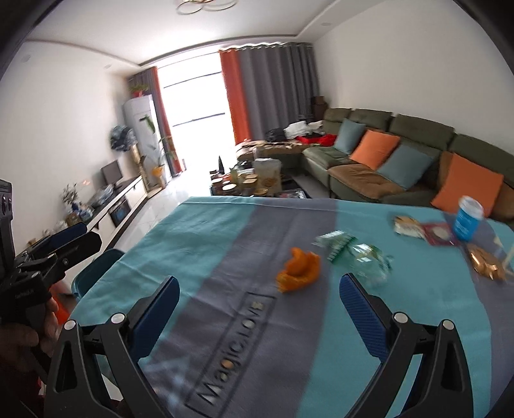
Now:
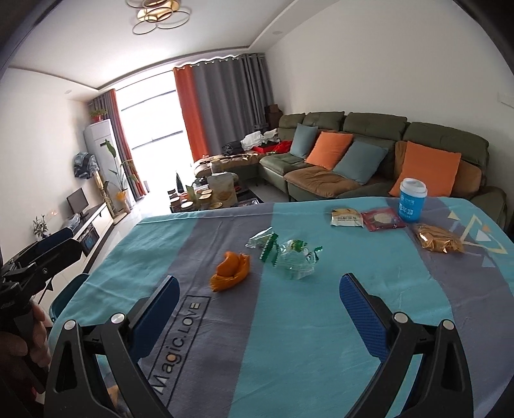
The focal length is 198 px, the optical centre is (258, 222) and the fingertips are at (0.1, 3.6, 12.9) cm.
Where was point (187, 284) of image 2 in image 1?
[246, 279]
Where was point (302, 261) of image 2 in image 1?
[376, 269]
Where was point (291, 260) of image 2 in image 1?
[365, 267]
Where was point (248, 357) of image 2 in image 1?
[316, 369]
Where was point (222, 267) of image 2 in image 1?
[291, 265]
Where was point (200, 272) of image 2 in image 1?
[261, 267]
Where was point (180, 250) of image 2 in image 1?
[236, 239]
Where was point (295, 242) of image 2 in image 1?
[371, 248]
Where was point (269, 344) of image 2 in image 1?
[338, 356]
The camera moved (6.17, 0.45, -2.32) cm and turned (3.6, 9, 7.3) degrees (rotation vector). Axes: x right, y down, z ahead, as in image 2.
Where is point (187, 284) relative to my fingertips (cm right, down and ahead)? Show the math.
In image 1: (246, 279)
Lens distortion: too large to triangulate
Depth ≈ 27.2 cm
Right of the camera ≈ -10.6 cm
Down from the camera ≈ 9.2 cm
From the fingertips = (right, down, depth) - fingertips = (-10.6, 9.2, 27.2) - (0.1, 3.6, 12.9) = (-10.7, 5.6, 14.3) cm
If I closed now, would that point be between the fingertips? no
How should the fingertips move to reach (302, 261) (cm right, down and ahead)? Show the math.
In image 1: (376, 269)
Lens distortion: too large to triangulate
Depth ≈ 25.1 cm
Right of the camera ≈ 5.7 cm
Down from the camera ≈ 5.1 cm
From the fingertips = (right, down, depth) - fingertips = (5.7, 5.1, 25.1) - (0.1, 3.6, 12.9) = (5.6, 1.5, 12.2) cm
If I closed now, would that point be between the fingertips? no
